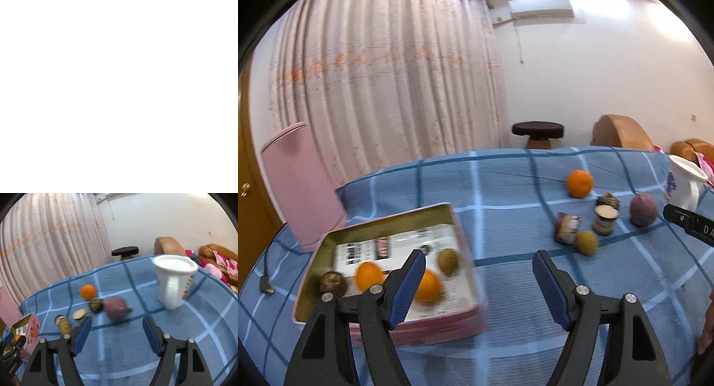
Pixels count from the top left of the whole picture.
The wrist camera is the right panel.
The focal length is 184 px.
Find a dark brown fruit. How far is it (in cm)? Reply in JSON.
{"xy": [332, 283], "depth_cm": 15.1}
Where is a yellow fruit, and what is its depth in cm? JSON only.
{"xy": [587, 242], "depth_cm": 17.5}
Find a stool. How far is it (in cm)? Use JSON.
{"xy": [537, 132], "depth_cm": 180.5}
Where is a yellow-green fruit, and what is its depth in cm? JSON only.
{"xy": [448, 261], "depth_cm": 18.2}
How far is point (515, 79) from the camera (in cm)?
201.7
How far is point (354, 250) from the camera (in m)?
0.218
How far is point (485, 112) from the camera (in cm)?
191.7
